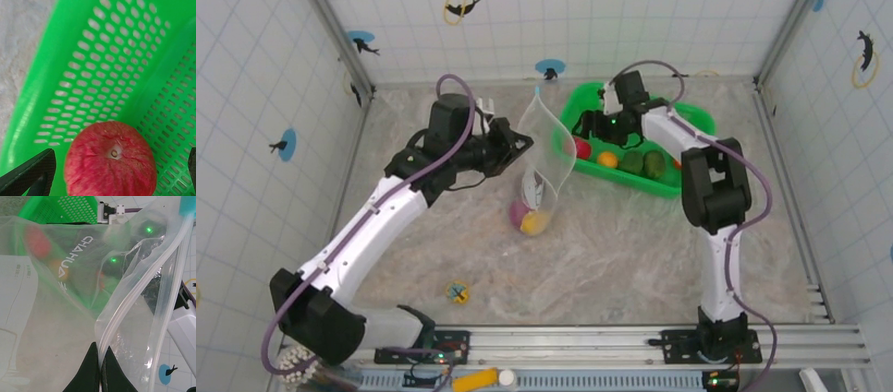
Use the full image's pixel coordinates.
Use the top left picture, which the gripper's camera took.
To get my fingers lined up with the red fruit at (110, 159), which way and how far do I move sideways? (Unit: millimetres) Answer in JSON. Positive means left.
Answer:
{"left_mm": 7}
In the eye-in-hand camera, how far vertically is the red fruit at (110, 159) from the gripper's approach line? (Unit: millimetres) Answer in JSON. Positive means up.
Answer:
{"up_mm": -11}
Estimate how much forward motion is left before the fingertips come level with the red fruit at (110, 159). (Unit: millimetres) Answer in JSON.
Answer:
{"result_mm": 8}
